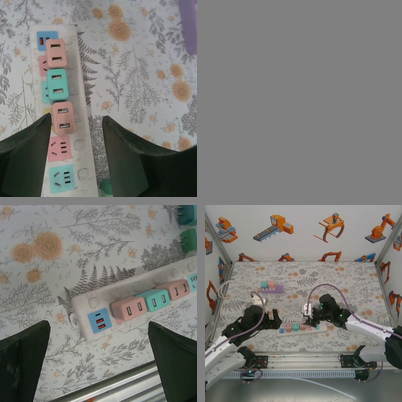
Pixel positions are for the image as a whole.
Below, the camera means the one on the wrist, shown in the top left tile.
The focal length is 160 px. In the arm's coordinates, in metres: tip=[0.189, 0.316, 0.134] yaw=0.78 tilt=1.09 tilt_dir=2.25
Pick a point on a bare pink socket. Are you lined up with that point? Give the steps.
Bare pink socket: pixel (59, 148)
Where the gripper would land if lowered vertically: (69, 121)
Gap right in the image: about -0.008 m
Gap up in the image: about -0.036 m
Image right, in the arm's axes = (cos(yaw), sin(yaw)) = (cos(0.78), sin(0.78)) = (0.711, 0.703)
Image up, in the arm's axes = (-sin(yaw), cos(yaw)) = (-0.703, 0.711)
Move = gap right * image right + gap up * image up = -0.008 * (0.711, 0.703) + (-0.036) * (-0.703, 0.711) = (0.020, -0.031) m
New position = tip + move = (0.189, 0.316) + (0.020, -0.031) = (0.209, 0.285) m
Distance to move = sqrt(0.020^2 + (-0.031)^2) = 0.037 m
Lined up (within 0.02 m)? 0.037 >= 0.02, so no
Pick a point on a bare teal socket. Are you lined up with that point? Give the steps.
Bare teal socket: pixel (61, 178)
Where the gripper would land if lowered vertically: (69, 121)
Gap right in the image: about -0.004 m
Gap up in the image: about -0.076 m
Image right, in the arm's axes = (cos(yaw), sin(yaw)) = (cos(0.78), sin(0.78)) = (0.711, 0.703)
Image up, in the arm's axes = (-sin(yaw), cos(yaw)) = (-0.703, 0.711)
Move = gap right * image right + gap up * image up = -0.004 * (0.711, 0.703) + (-0.076) * (-0.703, 0.711) = (0.051, -0.057) m
New position = tip + move = (0.189, 0.316) + (0.051, -0.057) = (0.240, 0.259) m
Distance to move = sqrt(0.051^2 + (-0.057)^2) = 0.076 m
Lined up (within 0.02 m)? 0.076 >= 0.02, so no
